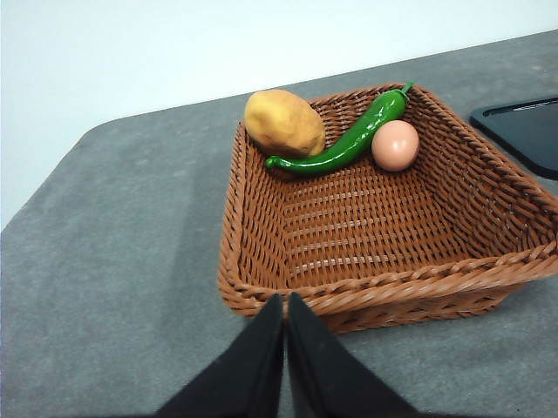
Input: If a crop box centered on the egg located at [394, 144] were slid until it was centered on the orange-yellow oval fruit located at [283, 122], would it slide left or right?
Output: left
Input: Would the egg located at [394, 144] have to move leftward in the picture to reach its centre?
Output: yes
